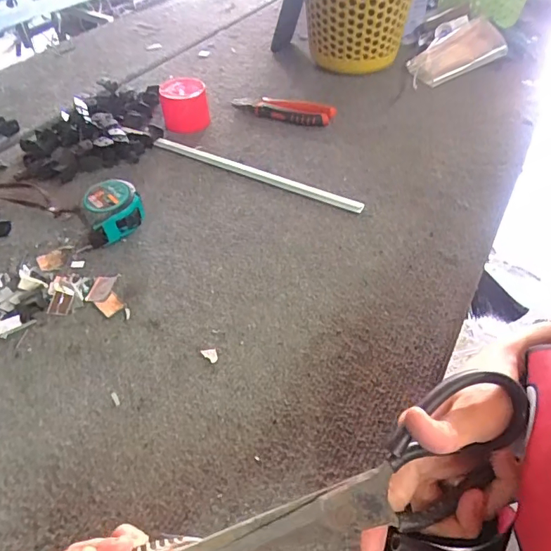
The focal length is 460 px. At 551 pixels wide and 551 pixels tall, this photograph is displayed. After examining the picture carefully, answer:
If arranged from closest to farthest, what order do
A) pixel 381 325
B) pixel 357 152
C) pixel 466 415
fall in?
pixel 466 415, pixel 381 325, pixel 357 152

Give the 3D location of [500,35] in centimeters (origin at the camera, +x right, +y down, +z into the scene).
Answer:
(37.4, -39.8, 74.9)

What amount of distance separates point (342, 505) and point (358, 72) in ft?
2.29

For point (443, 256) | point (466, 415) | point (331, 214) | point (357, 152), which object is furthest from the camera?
point (357, 152)

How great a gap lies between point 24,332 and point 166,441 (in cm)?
17.5

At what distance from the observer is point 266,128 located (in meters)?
0.64

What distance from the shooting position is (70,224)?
1.675 ft

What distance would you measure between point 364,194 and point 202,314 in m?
0.24

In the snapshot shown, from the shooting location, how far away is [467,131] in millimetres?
623

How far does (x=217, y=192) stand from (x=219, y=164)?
0.180 ft

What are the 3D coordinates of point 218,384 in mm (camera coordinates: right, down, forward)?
(-47, 89, 380)

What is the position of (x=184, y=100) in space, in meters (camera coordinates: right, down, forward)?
(-0.124, -0.237, 0.621)

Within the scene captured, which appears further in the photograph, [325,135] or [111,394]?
[325,135]

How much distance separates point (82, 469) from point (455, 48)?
794 millimetres

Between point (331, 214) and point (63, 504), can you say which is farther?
point (331, 214)

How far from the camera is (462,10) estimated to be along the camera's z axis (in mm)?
798

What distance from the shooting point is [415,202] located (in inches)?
20.90

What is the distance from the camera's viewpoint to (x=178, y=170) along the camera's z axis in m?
0.57

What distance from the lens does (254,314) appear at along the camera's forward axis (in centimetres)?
43.0

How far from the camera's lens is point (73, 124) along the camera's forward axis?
59.4cm

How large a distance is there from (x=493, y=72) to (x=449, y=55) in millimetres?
76

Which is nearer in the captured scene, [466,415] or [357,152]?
[466,415]

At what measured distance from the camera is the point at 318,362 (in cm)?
39.0
